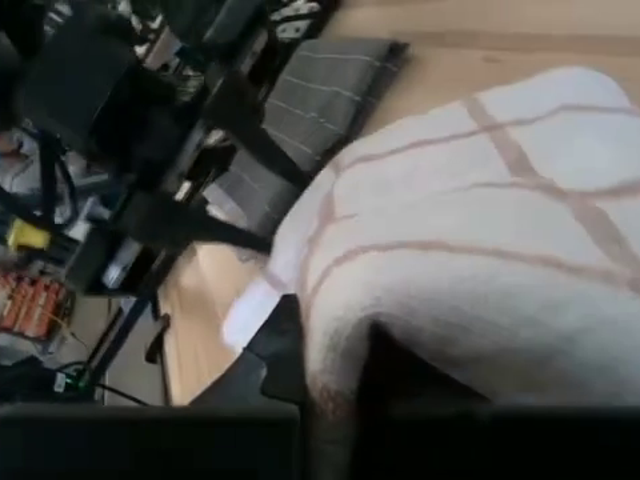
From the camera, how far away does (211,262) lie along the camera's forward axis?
0.49 metres

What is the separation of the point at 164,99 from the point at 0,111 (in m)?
0.08

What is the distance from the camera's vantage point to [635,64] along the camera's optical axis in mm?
210

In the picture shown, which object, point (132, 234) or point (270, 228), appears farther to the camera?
point (270, 228)

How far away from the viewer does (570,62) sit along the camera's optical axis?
23.7 cm

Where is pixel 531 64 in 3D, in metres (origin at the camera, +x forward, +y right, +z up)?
(0.256, 0.119, 0.099)

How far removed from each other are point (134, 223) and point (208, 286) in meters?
0.27

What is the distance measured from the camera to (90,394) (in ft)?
2.22

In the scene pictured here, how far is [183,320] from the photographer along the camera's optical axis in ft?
1.56

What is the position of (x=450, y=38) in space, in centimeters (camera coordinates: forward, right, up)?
(32.3, 9.3, 14.6)

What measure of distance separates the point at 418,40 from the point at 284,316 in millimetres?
330

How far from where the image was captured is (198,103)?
8.42 inches

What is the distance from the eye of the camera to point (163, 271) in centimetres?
61.1

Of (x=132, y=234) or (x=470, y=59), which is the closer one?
(x=132, y=234)

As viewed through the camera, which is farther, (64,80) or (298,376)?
(64,80)

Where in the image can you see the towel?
[492, 228]

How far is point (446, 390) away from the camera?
63 mm

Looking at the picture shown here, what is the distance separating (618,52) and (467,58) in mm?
97
